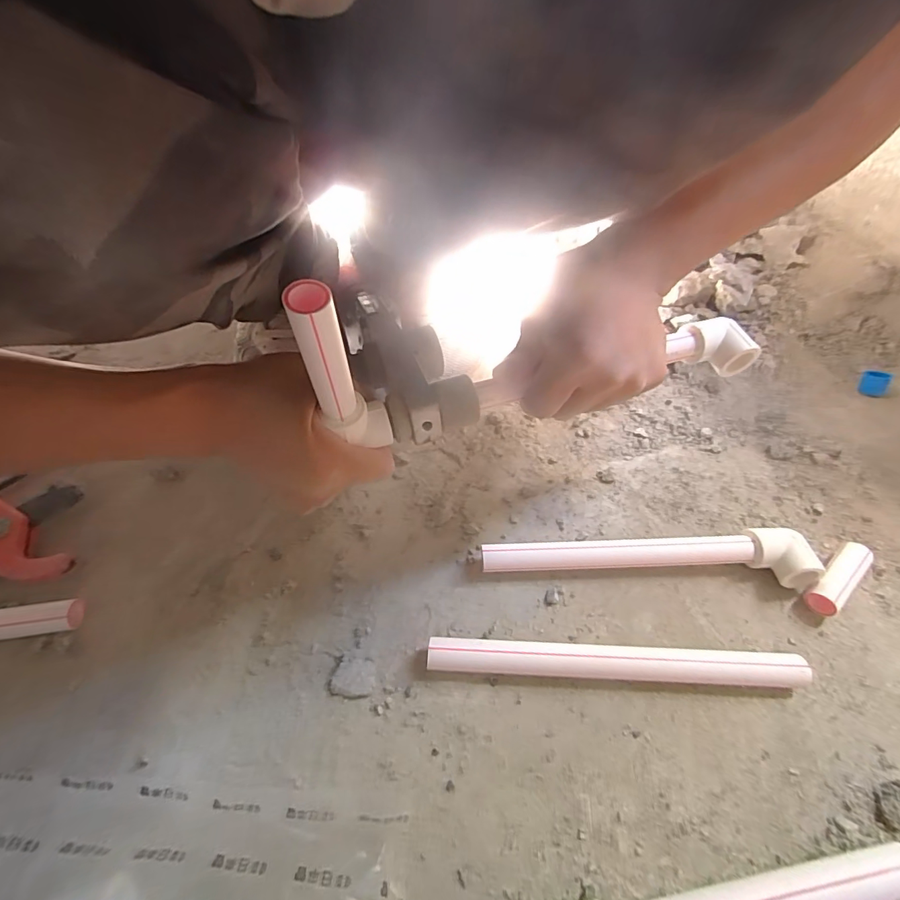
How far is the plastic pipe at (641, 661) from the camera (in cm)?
30.1
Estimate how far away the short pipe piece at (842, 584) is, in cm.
33.6
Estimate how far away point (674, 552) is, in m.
0.326
